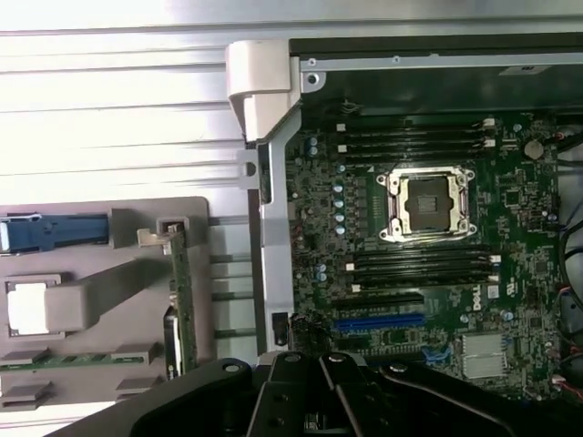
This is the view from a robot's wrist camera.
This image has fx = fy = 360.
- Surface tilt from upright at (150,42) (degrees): 90
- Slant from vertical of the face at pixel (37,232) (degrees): 9
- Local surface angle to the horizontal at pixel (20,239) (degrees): 77
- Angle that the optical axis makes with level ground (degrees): 88
